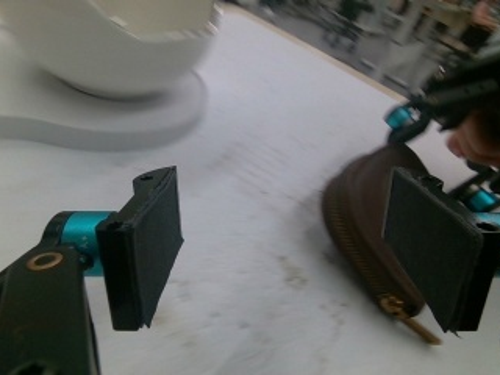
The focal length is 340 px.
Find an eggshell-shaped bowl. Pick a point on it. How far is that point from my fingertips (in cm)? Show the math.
Where the fingertips would meet: at (282, 210), depth ≈ 11.4 cm
Eggshell-shaped bowl: at (121, 47), depth ≈ 18.3 cm
Forward = object depth − fingertip depth = 18.3 − 11.4 = 6.9 cm
Right of the fingertips ≈ -8.1 cm
Down from the fingertips ≈ -8.3 cm
Distance = √(forward² + right² + down²) = √(6.9² + (-8.1)² + (-8.3)²) = 13.5 cm
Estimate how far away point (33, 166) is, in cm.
18.1
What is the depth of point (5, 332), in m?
0.049
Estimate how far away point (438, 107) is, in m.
0.238
